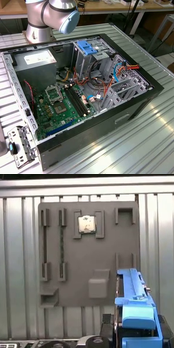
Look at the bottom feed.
est. distance the chip seen at [85, 225] to the disk seen at [135, 310]: 35.7 centimetres
the disk seen at [135, 310] or the grey fixture plate seen at [87, 256] in front: The disk
the grey fixture plate seen at [87, 256] width (real): 20.6 centimetres
